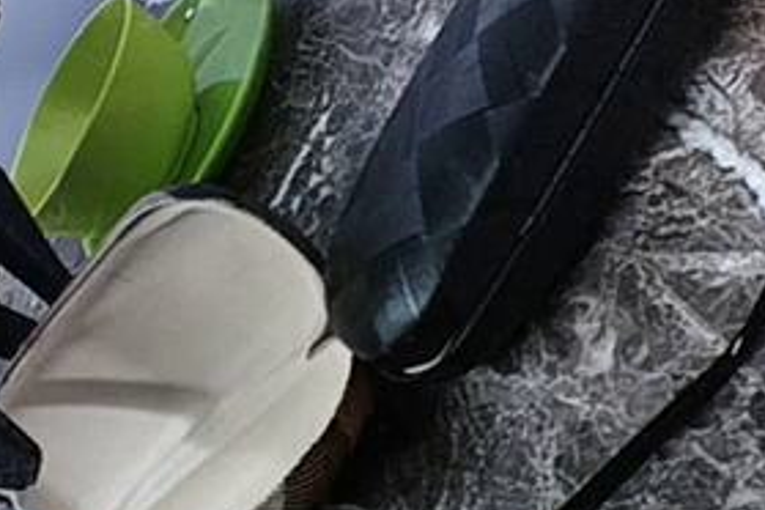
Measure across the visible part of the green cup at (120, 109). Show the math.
Actual span ≈ 9.4 cm
Edge pixels: (64, 235), (159, 26)
Span in the image = √((159 − 64)² + (235 − 26)²) = 230 px
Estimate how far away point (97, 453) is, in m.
0.269
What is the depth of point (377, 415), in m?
0.237
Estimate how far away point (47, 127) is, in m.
0.432
